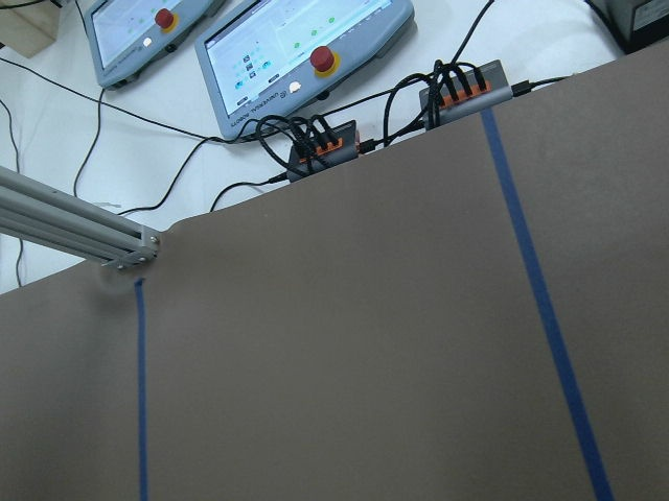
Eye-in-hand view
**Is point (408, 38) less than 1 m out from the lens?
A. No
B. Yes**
B.

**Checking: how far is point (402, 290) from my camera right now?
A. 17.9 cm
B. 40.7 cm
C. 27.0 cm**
B.

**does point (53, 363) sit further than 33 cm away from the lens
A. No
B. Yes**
B.

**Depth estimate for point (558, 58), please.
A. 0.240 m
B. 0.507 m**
B.

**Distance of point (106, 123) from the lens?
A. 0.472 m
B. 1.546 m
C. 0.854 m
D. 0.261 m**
C.

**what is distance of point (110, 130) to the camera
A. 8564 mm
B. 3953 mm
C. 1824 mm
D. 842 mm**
D.

